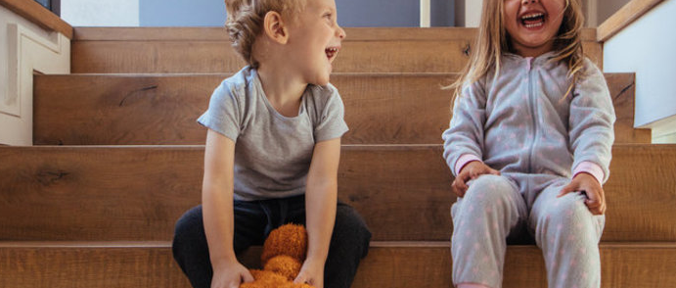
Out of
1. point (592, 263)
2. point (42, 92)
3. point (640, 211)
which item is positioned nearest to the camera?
point (592, 263)

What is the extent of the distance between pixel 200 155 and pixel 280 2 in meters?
0.35

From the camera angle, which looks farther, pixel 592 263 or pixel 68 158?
pixel 68 158

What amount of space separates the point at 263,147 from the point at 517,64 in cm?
52

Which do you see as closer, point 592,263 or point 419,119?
point 592,263

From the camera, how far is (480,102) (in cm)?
142

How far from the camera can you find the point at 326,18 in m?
1.20

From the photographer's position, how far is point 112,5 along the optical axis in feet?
12.0

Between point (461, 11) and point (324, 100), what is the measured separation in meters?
2.05

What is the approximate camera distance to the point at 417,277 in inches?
45.3

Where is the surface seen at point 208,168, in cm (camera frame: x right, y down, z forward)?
(-20, 4, 112)

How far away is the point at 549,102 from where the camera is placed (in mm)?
1353

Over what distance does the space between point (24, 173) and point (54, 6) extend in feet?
2.65

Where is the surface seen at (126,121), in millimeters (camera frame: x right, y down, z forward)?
(-464, -48, 1614)

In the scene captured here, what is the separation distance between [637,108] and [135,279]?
122 cm

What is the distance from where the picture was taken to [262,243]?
1196 millimetres

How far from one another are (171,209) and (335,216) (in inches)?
14.2

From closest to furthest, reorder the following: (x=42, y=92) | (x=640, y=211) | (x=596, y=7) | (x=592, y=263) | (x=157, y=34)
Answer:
(x=592, y=263), (x=640, y=211), (x=42, y=92), (x=157, y=34), (x=596, y=7)

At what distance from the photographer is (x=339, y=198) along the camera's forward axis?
1366 mm

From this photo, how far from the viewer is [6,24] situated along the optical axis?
1515 mm

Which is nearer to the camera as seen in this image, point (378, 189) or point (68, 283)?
point (68, 283)

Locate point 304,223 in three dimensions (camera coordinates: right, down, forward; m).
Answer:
(-0.05, 0.13, 1.20)

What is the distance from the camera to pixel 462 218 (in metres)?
1.14
